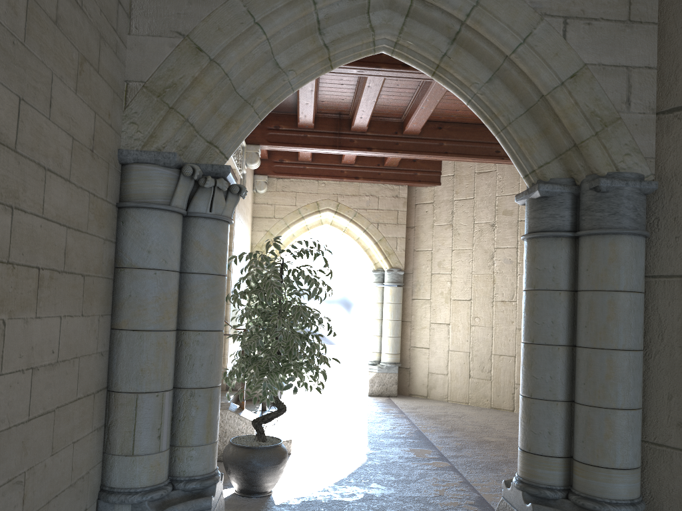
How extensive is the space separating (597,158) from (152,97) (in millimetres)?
1776

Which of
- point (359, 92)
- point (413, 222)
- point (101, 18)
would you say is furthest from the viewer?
point (413, 222)

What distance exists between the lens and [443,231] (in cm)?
806

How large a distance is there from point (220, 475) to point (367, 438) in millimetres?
3079

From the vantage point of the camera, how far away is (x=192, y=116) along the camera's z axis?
2344 millimetres

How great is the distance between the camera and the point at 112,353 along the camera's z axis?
87.1 inches

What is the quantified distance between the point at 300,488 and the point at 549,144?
2586 millimetres

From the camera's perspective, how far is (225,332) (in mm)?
5971

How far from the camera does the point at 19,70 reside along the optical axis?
1.45 meters

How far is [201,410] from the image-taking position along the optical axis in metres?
2.38

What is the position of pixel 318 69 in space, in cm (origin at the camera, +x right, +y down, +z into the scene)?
(-10, -92, 253)

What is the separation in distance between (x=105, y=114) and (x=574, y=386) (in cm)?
212

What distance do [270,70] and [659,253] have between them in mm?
1779

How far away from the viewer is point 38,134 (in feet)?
5.13

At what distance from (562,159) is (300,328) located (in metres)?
2.04

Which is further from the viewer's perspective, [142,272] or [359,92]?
[359,92]

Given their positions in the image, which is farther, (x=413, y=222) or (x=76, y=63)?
(x=413, y=222)

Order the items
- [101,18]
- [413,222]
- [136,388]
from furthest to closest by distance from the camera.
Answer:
[413,222], [136,388], [101,18]

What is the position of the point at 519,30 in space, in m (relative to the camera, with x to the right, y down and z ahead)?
(0.72, -1.02, 2.38)

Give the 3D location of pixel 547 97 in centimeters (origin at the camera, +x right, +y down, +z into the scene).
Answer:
(84, -76, 241)

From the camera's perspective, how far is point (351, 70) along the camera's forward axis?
14.3ft

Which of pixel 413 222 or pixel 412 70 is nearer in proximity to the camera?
pixel 412 70

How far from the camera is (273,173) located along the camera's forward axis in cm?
798
